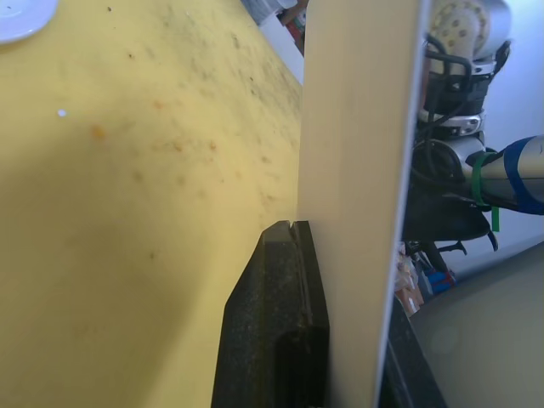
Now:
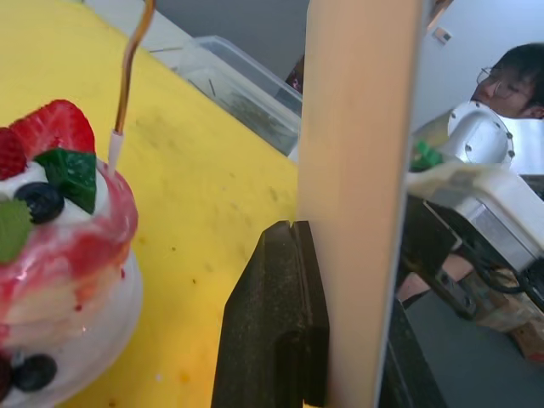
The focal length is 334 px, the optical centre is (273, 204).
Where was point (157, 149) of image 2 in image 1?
out of view
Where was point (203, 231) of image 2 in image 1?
[150, 20]
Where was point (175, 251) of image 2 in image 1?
[111, 15]
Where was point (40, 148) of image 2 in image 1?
out of view
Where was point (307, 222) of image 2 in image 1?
on the gripper
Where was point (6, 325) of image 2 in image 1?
out of view
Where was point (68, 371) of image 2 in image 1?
out of view
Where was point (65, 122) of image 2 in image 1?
out of view
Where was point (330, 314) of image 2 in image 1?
on the gripper
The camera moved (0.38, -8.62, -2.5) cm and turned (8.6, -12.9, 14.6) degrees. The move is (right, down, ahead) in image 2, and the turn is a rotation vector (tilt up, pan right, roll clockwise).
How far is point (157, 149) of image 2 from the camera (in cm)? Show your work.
In image 1: out of view, so can't triangulate
Estimated depth ≈ 29.5 cm
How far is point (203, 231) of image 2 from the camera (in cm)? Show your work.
In image 1: (150, 20)
Lens distortion: small
Without the rotation = (150, 20) rotated by (-8.6, 12.9, -14.6) degrees = (203, 112)
Disparity in y = 112 − 231 = -119 px
Pixels from centre = 112 − 204 = -92 px
Depth = (focal length × move down − pixels from centre × move ahead) ÷ disparity = (334 × (-8.62) − (-92) × (-2.5)) ÷ (-119) = (-2879.08 − 230) ÷ (-119) = -3109.08 ÷ (-119) = 26.1 cm
